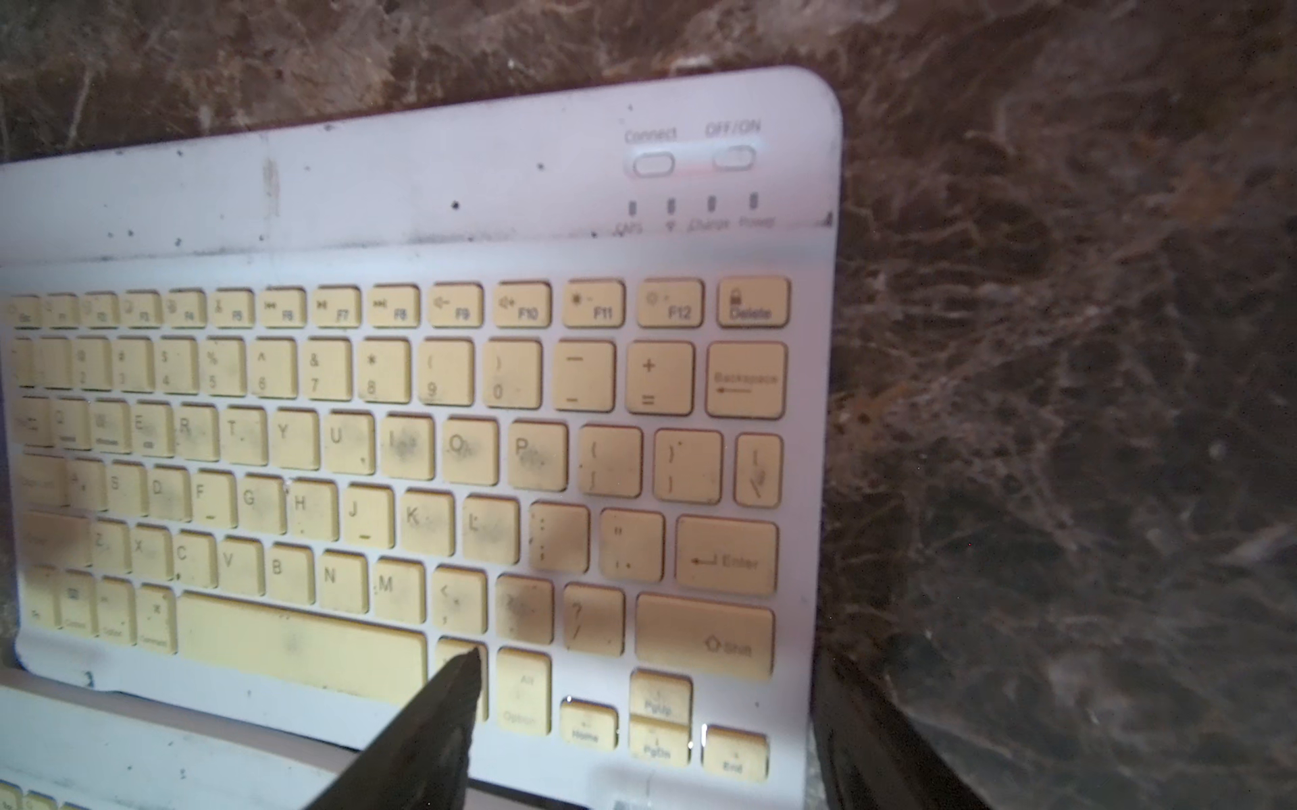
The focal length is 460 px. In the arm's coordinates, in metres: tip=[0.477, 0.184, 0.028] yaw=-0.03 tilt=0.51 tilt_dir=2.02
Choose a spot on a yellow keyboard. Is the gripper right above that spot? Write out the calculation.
Yellow keyboard: at (421, 210)
Where the gripper would land: (647, 669)
Error right in the picture: about -0.055 m
Error up in the picture: about 0.094 m
Picture right, in the arm's axes = (cos(yaw), sin(yaw)) = (cos(-0.03), sin(-0.03)) = (1.000, -0.030)
Picture up, in the arm's axes = (-sin(yaw), cos(yaw)) = (0.030, 1.000)
Move = error right * picture right + error up * picture up = -0.055 * (1.000, -0.030) + 0.094 * (0.030, 1.000) = (-0.052, 0.096) m
New position = tip + move = (0.477, 0.184) + (-0.052, 0.096) = (0.425, 0.280) m
Length of the move = sqrt((-0.052)^2 + 0.096^2) = 0.109 m
Lined up (within 0.02 m)? 0.109 >= 0.02, so no
